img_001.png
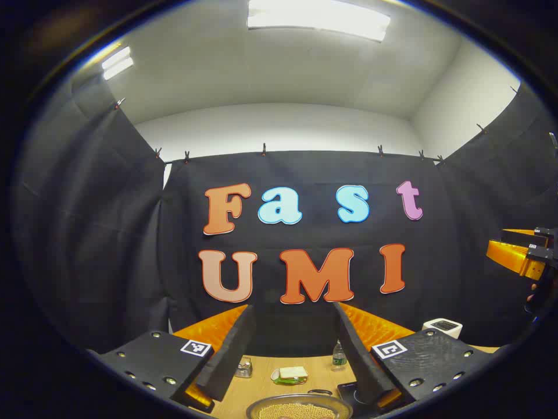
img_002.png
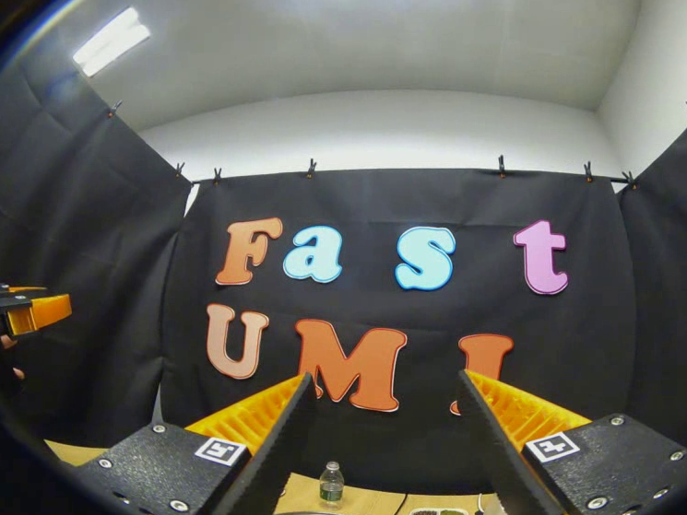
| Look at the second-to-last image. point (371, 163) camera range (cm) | 109 |
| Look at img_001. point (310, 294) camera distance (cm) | 82 |
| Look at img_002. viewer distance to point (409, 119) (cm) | 192 |
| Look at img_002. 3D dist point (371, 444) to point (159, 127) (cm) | 377 |
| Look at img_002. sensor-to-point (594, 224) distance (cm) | 70 |
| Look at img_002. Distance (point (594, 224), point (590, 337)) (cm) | 43 |
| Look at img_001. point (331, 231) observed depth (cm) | 93 |
